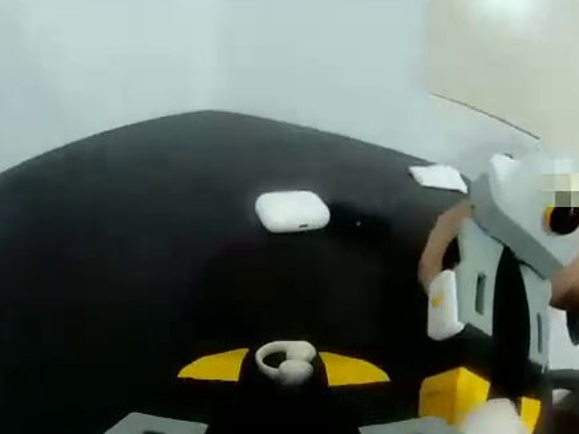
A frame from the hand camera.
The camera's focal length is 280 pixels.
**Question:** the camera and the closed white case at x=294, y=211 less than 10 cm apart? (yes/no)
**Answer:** No

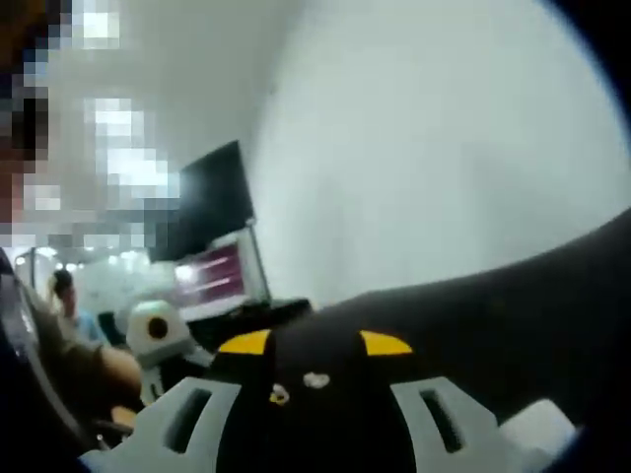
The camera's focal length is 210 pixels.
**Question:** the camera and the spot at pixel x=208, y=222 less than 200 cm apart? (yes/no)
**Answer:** Yes

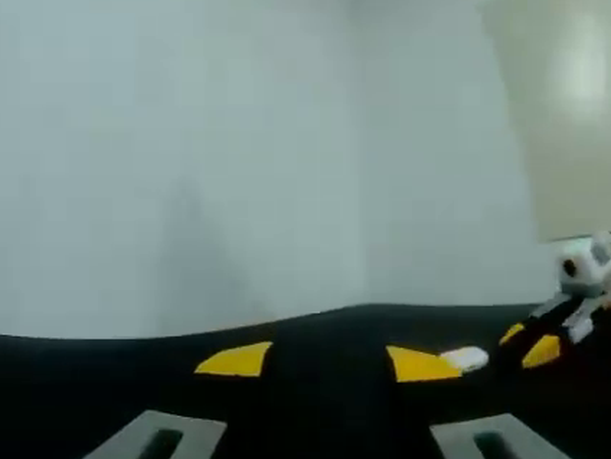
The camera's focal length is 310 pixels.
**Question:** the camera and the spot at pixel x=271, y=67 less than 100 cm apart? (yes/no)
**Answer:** Yes

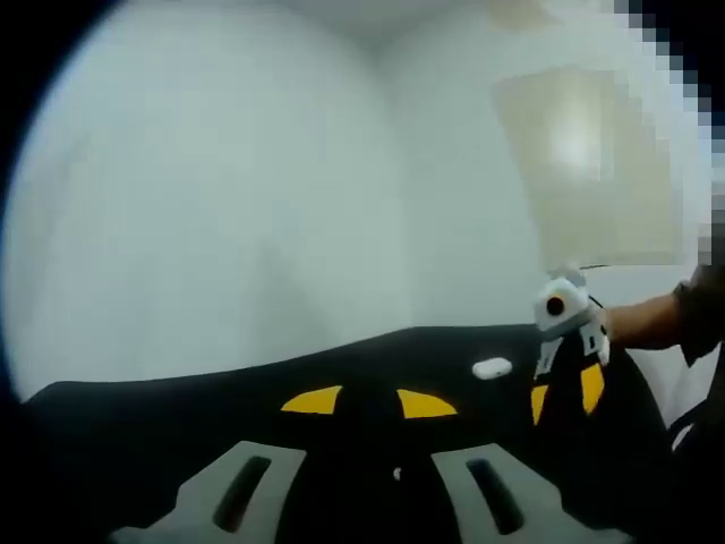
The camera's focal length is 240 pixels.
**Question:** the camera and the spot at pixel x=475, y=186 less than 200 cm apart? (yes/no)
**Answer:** Yes

